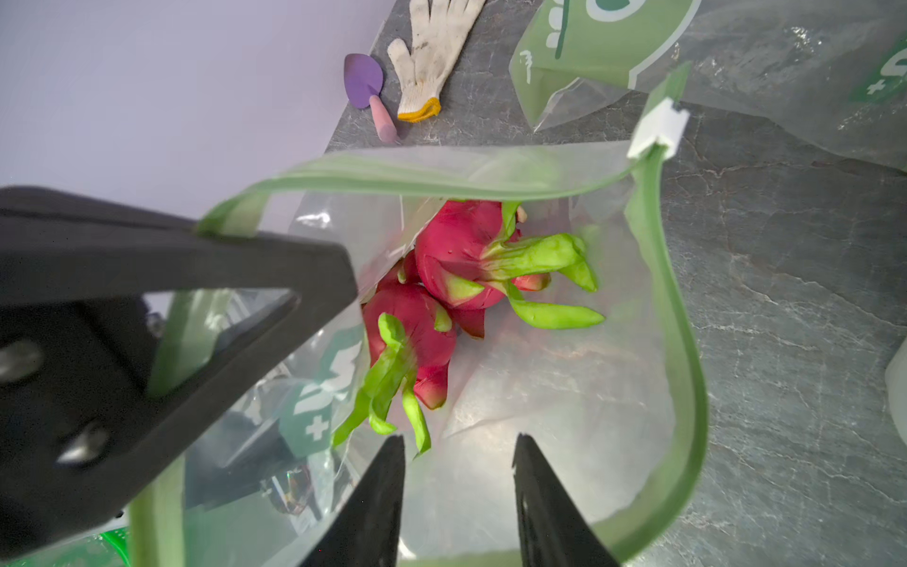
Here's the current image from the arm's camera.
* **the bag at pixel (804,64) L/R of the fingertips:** right
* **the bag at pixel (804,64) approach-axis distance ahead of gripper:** 17 centimeters
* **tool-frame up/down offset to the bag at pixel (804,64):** 11 centimeters up
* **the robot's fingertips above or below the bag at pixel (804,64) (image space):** below
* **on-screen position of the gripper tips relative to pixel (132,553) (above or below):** above
